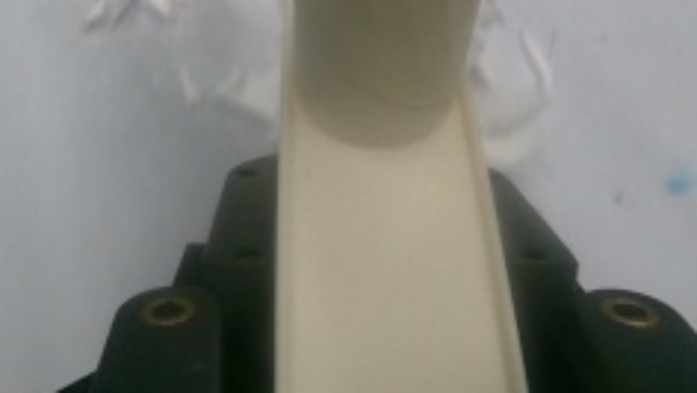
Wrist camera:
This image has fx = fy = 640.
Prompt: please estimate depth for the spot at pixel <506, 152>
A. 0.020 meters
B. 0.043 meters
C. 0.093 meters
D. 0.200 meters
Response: D.

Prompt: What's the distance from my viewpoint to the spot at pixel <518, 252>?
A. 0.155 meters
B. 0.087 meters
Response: B.

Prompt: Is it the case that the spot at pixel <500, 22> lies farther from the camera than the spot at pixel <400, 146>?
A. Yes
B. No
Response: A.

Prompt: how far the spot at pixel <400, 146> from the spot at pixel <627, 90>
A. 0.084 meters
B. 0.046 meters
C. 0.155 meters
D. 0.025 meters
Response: C.

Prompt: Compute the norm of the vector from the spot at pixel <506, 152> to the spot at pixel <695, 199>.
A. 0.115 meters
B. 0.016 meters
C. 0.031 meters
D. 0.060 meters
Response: D.

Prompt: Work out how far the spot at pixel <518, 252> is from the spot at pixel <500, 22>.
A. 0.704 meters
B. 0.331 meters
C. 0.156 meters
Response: C.

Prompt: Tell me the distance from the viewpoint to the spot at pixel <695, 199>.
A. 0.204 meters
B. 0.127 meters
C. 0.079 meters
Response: A.

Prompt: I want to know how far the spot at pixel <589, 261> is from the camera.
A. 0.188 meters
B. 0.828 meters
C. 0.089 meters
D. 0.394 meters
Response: A.

